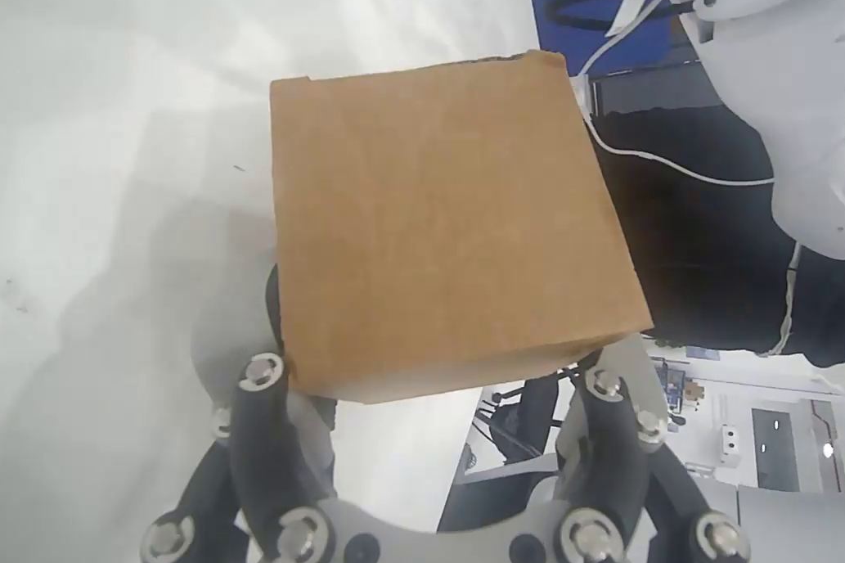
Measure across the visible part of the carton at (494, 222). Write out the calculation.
Real span ≈ 7.9 cm
Endpoints: (277, 247), (614, 209)
Span in pixels = sqrt((614 - 277)^2 + (247 - 209)^2) = 339 px
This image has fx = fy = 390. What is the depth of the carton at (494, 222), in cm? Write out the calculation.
Distance = focal length * real span / span in pixels = 390 * 7.9 / 339 = 9.1 cm
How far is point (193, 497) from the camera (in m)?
0.073
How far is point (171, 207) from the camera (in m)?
0.124
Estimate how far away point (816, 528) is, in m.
0.307
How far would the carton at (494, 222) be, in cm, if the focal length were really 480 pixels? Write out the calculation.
Distance = focal length * real span / span in pixels = 480 * 7.9 / 339 = 11.2 cm
